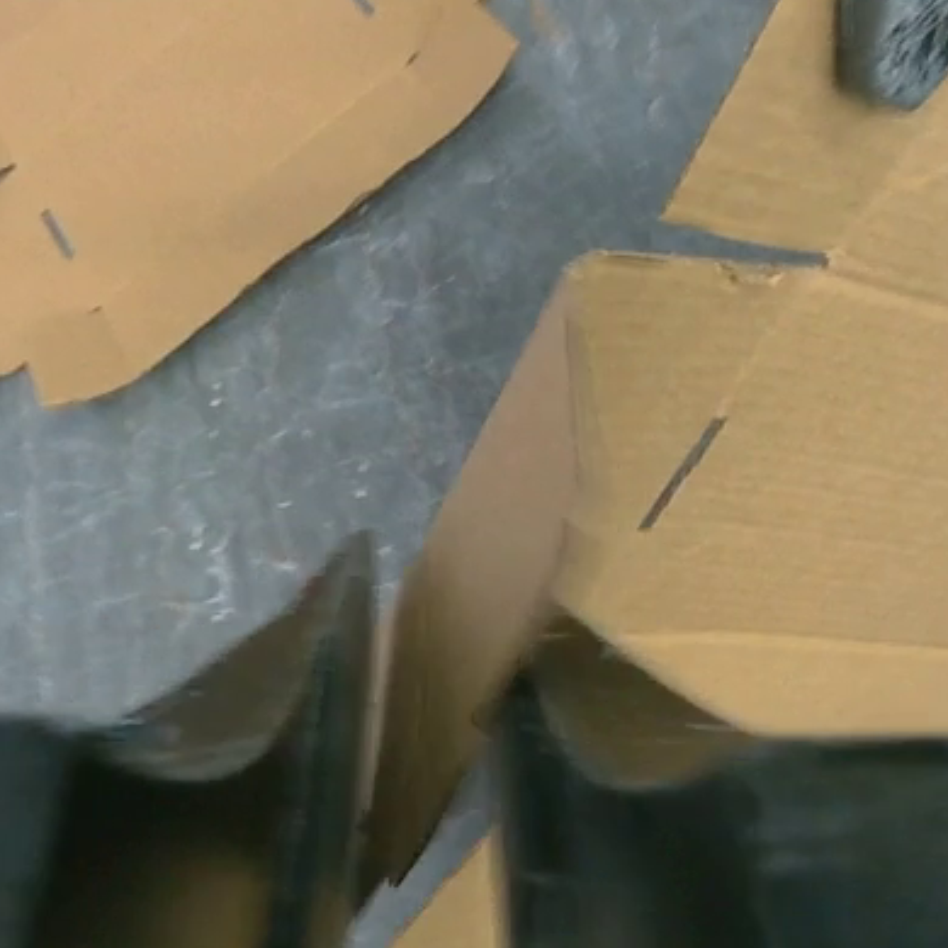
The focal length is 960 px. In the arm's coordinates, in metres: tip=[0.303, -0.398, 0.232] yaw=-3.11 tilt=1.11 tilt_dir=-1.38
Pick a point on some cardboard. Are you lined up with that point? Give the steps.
Cardboard: pixel (205, 52)
Spot straight below the gripper: (609, 604)
Error right in the image ≈ -0.171 m
Error up in the image ≈ 0.252 m
Image right, in the arm's axes = (cos(yaw), sin(yaw)) = (cos(-3.11), sin(-3.11)) = (-1.000, -0.032)
Image up, in the arm's axes = (-sin(yaw), cos(yaw)) = (0.032, -1.000)
Move = error right · image right + error up · image up = -0.171 · (-1.000, -0.032) + 0.252 · (0.032, -1.000) = (0.179, -0.247) m
Target = tip + move = (0.303, -0.398) + (0.179, -0.247) = (0.482, -0.645) m
Length of the move = √(0.179² + (-0.247)²) = 0.305 m
Lined up (within 0.02 m)? 0.305 ≥ 0.02, so no
